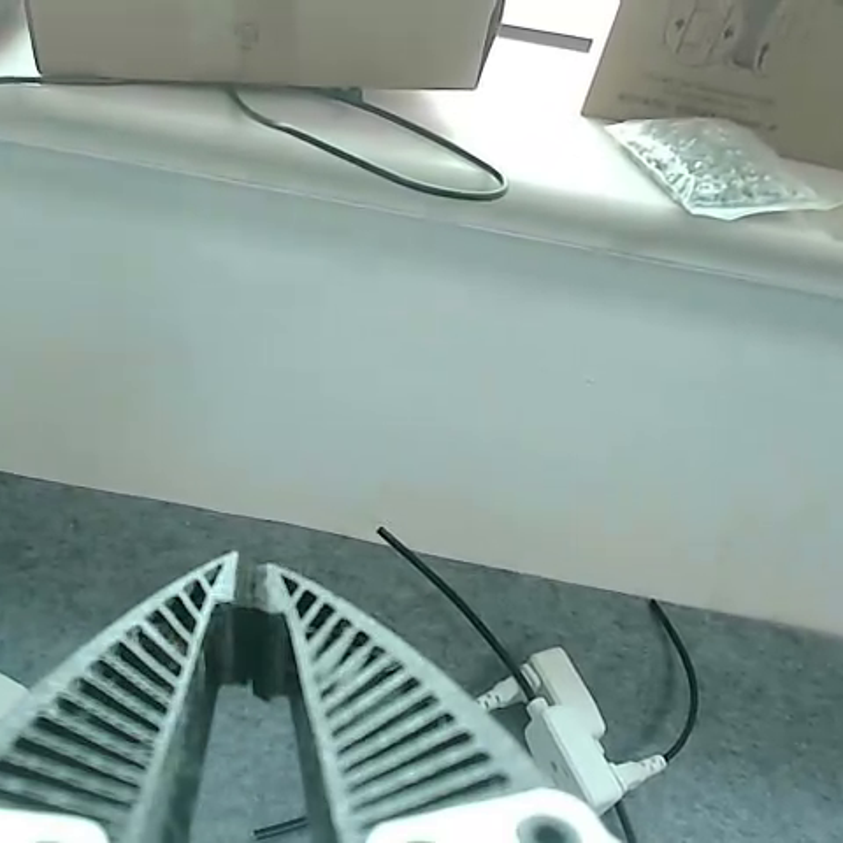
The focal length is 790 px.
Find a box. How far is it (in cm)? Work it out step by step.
Pixel: (262, 36)
Edge pixels: (34, 45), (489, 45)
Apparent size = 489 - 34 = 455 px
Real size ≈ 17.9 cm
Depth = focal length · real size / apparent size = 790 · 17.9 / 455 = 31.1 cm
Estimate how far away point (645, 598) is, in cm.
50.2
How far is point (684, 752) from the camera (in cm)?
42.9
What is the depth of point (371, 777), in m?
0.088
